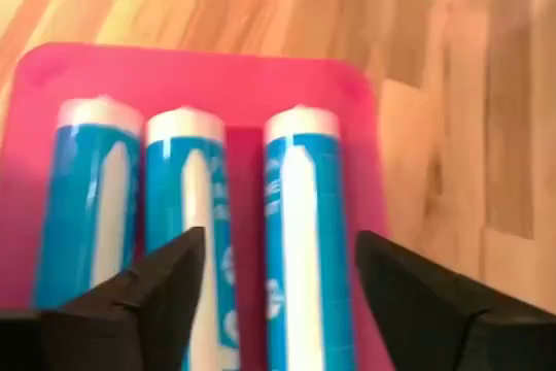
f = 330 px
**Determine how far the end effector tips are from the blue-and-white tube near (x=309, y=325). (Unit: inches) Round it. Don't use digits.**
three inches

